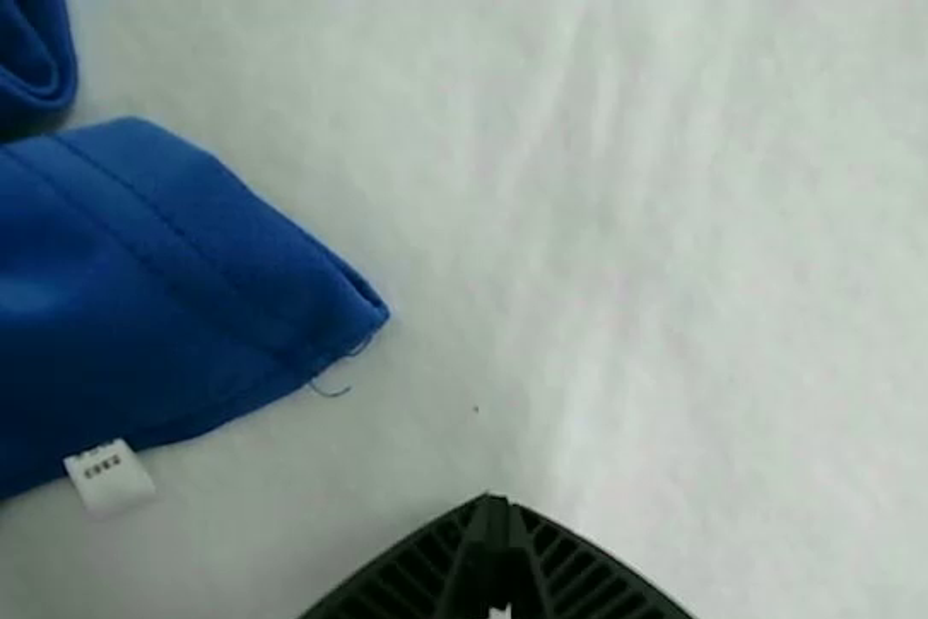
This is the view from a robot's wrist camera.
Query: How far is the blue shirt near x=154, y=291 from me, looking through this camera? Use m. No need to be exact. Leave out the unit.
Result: 0.11
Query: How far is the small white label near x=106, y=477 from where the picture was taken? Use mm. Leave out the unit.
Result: 141
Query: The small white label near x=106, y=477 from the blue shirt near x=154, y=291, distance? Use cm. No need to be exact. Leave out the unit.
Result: 5
